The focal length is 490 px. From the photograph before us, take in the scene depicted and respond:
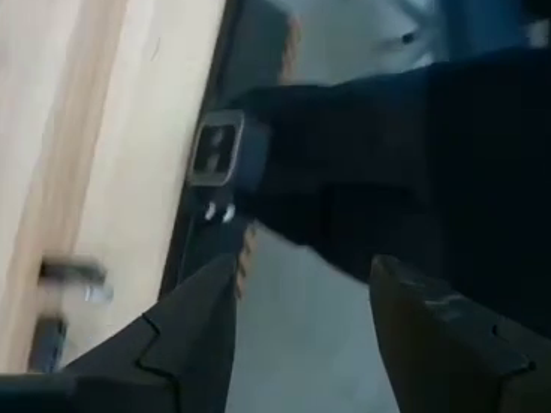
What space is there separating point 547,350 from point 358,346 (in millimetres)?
1752

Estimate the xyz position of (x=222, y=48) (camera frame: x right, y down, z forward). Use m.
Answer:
(-0.041, -0.121, 0.366)

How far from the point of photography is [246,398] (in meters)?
1.397

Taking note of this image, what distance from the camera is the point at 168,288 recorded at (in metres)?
0.342

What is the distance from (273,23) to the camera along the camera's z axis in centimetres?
40.3

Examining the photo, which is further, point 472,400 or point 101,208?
point 101,208

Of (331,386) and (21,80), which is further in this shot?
(331,386)

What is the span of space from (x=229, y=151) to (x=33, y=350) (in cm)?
16.9

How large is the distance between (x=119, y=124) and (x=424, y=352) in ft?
0.914

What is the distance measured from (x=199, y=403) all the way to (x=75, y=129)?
264mm

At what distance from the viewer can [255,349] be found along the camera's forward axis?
141.8cm

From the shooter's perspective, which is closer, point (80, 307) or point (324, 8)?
point (80, 307)

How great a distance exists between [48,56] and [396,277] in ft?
0.887

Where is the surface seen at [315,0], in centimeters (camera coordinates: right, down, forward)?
(12.2, -64.5, 150.0)

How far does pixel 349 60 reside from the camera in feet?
5.286

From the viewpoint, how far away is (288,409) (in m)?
1.510

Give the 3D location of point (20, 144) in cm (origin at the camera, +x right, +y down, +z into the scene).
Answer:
(-14.9, -3.6, 27.5)

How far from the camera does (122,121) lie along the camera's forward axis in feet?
1.040

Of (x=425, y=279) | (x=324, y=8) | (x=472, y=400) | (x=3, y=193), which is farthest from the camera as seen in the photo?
(x=324, y=8)

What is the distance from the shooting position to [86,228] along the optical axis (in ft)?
0.993

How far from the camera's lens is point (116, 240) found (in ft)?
1.039

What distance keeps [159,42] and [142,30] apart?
0.55 inches

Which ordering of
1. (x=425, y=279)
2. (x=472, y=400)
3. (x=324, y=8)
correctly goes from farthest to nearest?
(x=324, y=8)
(x=425, y=279)
(x=472, y=400)
